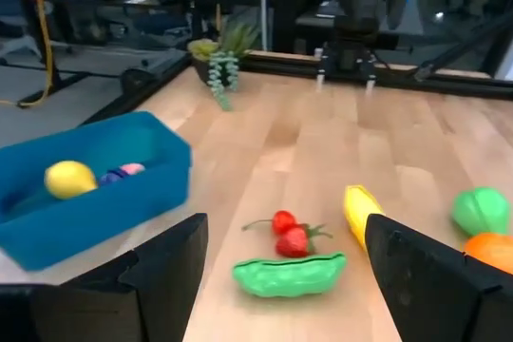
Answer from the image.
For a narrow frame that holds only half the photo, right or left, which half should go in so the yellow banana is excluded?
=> left
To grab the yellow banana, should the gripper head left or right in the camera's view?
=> right
